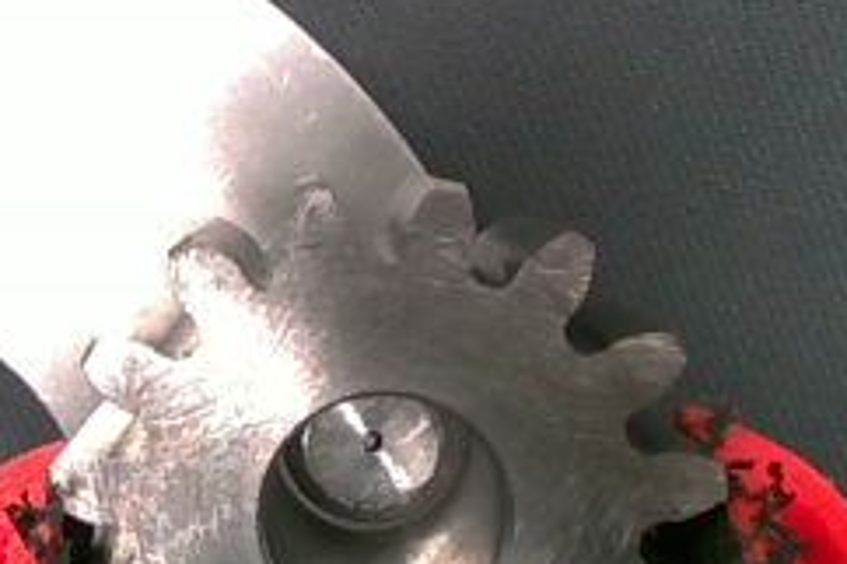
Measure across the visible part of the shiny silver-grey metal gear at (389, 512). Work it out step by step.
Physical span ≈ 3.7 cm
Endpoints: (102, 551), (719, 469)
Span in the image = √((719 − 102)² + (551 − 469)²) = 622 px
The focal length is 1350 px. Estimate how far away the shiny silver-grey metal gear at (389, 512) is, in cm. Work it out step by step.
Distance = focal length × physical span / span in the image = 1350 × 3.7 / 622 = 8.0 cm
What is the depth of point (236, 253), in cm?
8.4
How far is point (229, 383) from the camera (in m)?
0.080
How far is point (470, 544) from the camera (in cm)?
8.4
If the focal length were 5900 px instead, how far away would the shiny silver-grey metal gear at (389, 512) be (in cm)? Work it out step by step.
Distance = focal length × physical span / span in the image = 5900 × 3.7 / 622 = 35.1 cm
